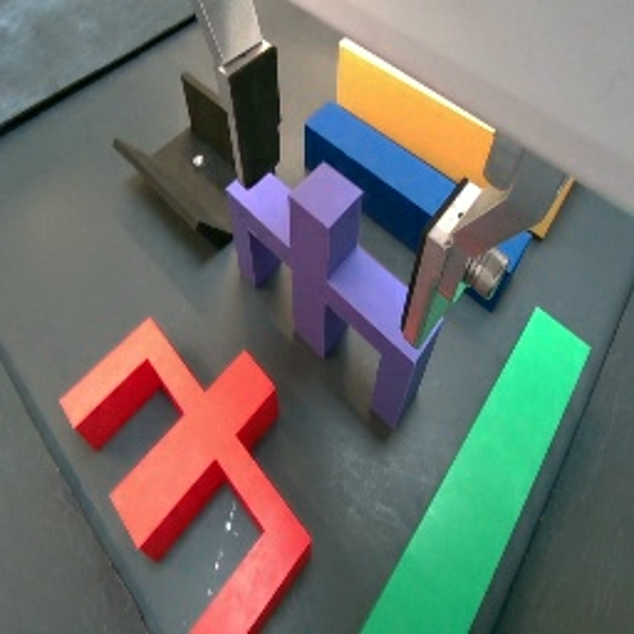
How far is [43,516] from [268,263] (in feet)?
0.63

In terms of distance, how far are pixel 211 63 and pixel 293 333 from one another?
12.37 inches

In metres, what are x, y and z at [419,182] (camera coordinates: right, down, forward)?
(0.090, -0.083, 0.315)

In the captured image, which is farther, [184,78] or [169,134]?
[169,134]

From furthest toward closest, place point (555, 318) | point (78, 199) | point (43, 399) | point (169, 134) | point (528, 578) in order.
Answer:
point (169, 134) > point (78, 199) > point (555, 318) > point (43, 399) > point (528, 578)

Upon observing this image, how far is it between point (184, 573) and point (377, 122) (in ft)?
1.13

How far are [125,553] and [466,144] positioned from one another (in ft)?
1.15

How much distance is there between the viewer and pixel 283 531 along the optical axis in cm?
20.6

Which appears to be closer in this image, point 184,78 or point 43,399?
point 43,399

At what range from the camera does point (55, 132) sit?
16.18 inches

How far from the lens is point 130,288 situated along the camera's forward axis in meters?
0.32

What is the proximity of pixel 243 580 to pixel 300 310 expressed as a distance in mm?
133

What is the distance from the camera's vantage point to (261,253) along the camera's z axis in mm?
298

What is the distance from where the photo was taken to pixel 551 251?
33.0 centimetres

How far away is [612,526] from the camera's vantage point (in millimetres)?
201

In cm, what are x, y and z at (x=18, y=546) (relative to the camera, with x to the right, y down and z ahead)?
(-15.5, 9.1, 20.3)

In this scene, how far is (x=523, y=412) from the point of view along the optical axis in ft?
0.74

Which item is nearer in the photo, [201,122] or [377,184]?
[377,184]

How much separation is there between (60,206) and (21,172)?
0.219ft

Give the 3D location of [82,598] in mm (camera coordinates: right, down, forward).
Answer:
(-119, 111, 201)

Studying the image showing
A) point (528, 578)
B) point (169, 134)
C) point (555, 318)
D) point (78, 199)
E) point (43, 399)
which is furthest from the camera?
point (169, 134)

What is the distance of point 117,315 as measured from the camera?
305 millimetres

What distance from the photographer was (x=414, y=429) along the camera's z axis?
262 mm
